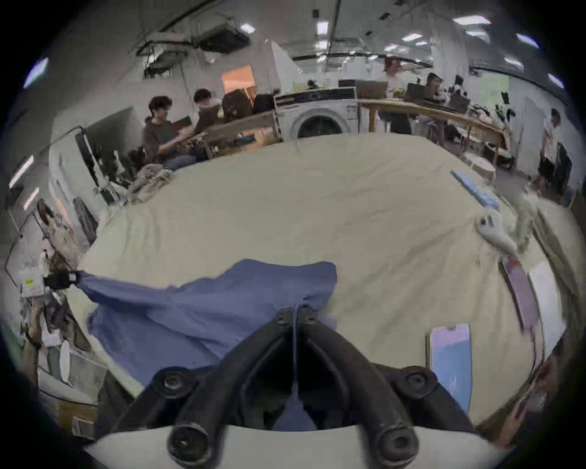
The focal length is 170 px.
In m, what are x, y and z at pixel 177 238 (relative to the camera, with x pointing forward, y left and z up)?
(0.401, 0.312, -0.011)

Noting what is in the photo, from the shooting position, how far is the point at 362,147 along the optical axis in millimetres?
621

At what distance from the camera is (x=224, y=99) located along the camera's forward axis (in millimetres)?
1072

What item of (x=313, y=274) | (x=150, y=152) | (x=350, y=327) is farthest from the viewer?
(x=150, y=152)

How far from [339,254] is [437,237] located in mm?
197

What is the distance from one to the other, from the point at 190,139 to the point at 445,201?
1.789 m

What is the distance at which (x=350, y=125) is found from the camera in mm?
1086

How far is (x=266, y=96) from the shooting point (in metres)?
1.124

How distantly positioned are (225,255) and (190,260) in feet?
0.296

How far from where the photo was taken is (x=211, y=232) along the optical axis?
38.8 centimetres

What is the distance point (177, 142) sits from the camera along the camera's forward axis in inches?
50.02

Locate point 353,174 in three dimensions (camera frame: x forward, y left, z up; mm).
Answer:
(461, -173, 173)

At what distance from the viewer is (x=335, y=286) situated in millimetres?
235

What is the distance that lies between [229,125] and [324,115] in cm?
75.0

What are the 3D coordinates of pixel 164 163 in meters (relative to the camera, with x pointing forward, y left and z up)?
(1.345, 1.297, 0.718)

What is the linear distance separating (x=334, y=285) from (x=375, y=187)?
0.293 meters

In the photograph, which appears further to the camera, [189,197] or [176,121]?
[176,121]

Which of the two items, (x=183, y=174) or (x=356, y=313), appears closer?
(x=356, y=313)

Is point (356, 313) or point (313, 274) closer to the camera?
point (356, 313)

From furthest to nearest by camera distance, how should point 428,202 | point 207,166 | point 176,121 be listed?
point 176,121, point 207,166, point 428,202

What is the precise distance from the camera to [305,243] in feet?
1.008

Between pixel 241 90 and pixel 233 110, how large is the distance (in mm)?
195

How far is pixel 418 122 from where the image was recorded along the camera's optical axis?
5.012 ft
